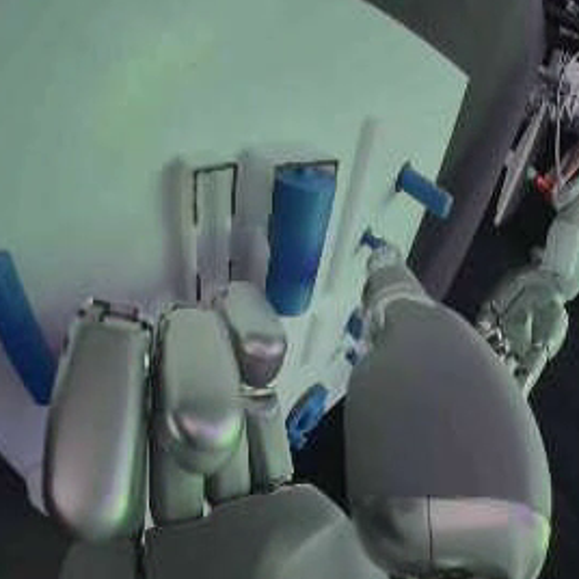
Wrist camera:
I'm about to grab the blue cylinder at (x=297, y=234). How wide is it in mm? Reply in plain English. About 26 mm, judging by the image.
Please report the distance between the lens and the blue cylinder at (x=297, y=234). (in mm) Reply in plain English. Maybe 127 mm.
